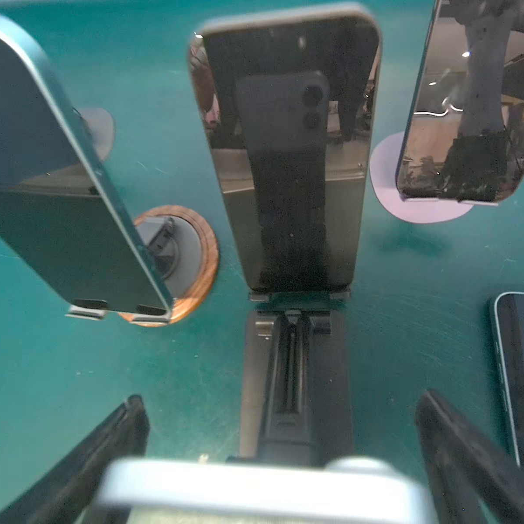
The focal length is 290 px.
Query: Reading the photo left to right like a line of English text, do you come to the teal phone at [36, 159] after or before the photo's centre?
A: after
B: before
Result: B: before
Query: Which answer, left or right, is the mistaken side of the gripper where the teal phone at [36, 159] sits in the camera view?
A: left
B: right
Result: B: right
